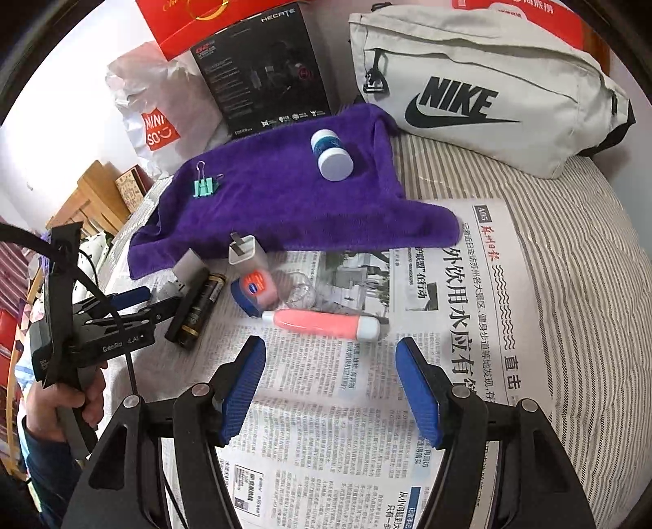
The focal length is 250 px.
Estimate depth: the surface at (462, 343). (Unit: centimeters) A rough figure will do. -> 15 centimeters
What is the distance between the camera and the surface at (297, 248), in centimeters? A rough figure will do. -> 22 centimeters
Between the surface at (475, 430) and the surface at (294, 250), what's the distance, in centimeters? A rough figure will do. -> 20 centimeters
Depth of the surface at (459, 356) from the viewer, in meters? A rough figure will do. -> 0.14 meters
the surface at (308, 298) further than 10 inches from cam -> no
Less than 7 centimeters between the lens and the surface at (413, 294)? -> no
